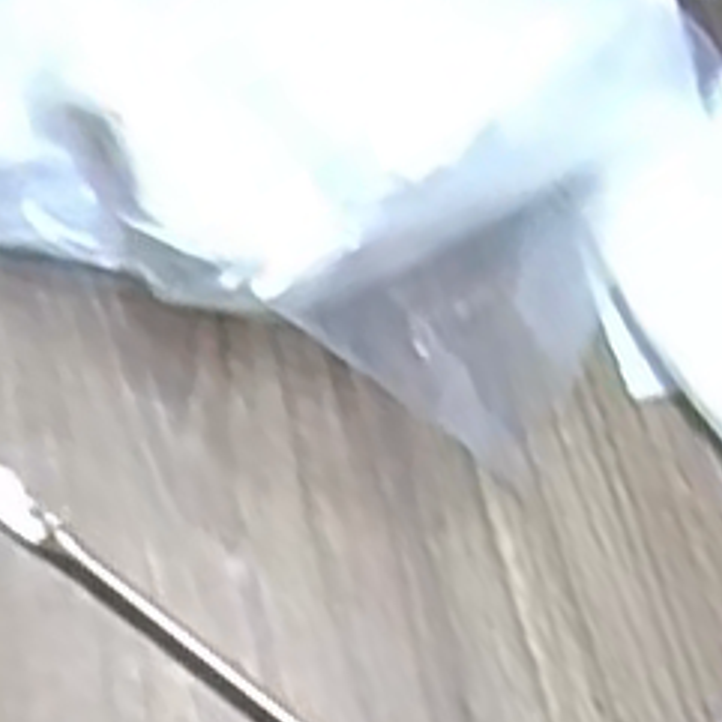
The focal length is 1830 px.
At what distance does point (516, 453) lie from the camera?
0.334 m

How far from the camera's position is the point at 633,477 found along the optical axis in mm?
334

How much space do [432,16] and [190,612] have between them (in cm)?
11.2

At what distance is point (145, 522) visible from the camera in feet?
1.061

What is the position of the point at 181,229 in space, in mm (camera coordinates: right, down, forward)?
(-32, -23, 322)

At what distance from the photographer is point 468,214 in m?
0.340

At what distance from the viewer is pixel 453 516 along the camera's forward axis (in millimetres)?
328

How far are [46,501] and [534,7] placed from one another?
12.4 centimetres

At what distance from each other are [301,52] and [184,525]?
0.085m

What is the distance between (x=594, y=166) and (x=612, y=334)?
0.036 meters

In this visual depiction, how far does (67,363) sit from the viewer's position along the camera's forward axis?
341 mm

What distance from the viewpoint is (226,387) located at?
34.0 cm

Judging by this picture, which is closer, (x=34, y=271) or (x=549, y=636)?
(x=549, y=636)

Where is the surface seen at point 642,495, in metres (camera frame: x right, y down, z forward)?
(0.050, 0.024, 0.332)

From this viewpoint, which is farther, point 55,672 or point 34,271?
point 34,271

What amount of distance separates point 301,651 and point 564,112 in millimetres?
108

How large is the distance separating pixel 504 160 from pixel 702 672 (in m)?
0.096

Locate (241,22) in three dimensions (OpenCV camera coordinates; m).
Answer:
(-0.021, -0.059, 0.323)

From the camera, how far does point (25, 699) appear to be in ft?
0.983

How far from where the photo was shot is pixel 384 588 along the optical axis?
320mm
